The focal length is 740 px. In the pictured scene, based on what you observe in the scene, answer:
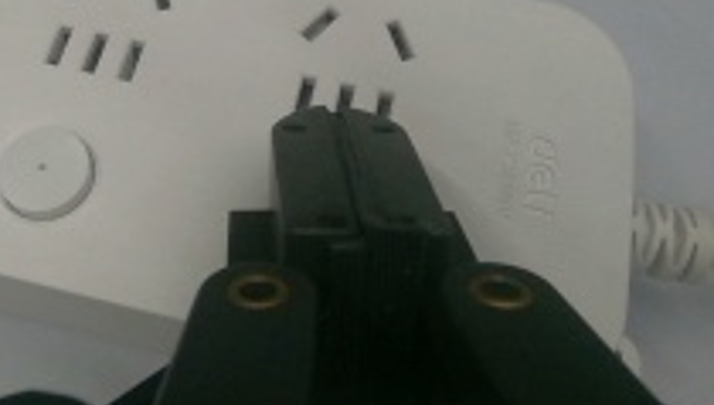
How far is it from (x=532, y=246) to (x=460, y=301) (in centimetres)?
4.5

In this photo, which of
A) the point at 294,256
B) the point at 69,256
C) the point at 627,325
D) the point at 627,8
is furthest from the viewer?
the point at 627,8

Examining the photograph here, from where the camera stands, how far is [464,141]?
118 mm

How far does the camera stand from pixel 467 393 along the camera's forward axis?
0.067 m

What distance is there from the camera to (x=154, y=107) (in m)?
0.114

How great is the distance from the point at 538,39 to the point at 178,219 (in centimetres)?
6.7

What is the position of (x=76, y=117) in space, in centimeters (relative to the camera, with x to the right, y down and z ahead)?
(-4.4, -1.3, 11.2)

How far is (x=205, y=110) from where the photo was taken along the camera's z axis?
0.377ft

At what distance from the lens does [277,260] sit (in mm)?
79

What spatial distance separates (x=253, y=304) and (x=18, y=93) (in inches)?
2.68

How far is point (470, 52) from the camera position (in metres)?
0.124

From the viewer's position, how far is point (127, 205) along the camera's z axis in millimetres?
108

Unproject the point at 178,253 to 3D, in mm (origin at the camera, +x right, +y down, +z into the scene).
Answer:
(-26, 7, 107)

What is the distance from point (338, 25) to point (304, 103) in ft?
0.050

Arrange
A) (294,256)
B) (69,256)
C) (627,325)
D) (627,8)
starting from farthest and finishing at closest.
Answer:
(627,8) > (627,325) > (69,256) > (294,256)

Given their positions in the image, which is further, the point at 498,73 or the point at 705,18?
the point at 705,18

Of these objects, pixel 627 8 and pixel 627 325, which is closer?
pixel 627 325

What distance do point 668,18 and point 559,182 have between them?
76mm

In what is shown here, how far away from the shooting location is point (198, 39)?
0.391 ft

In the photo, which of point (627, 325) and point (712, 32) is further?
point (712, 32)

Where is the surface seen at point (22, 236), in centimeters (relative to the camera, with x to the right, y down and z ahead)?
(-4.9, 0.5, 10.4)

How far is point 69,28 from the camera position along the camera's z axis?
117mm

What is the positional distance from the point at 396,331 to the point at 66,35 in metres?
0.079
